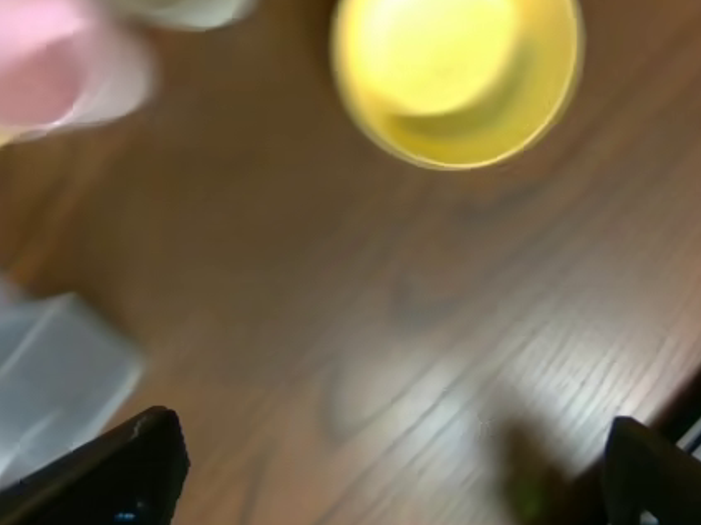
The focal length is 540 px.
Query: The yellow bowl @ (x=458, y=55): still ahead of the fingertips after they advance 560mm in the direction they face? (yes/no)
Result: no
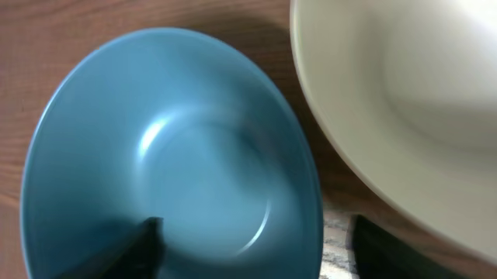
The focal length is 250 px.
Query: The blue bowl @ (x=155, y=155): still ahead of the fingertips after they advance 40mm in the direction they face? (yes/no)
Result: yes
